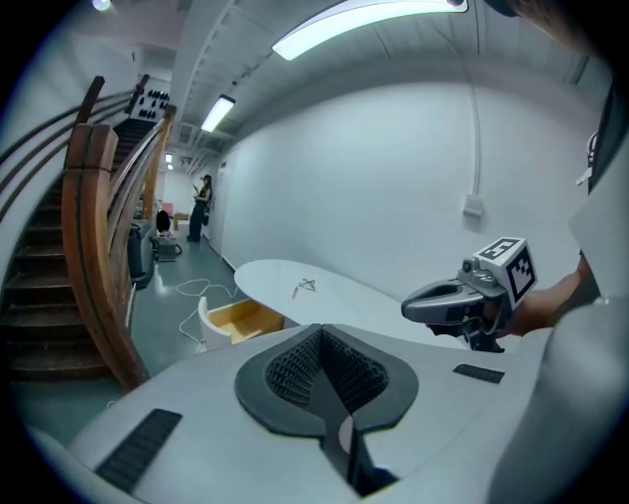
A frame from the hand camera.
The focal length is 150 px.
> What's the depth to the person at (201, 206)?
296.2 cm
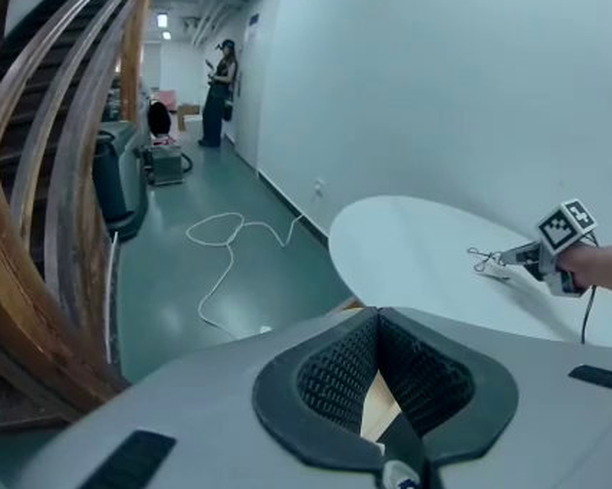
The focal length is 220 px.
> What's the depth to the corridor at (216, 171)?
249.4 cm
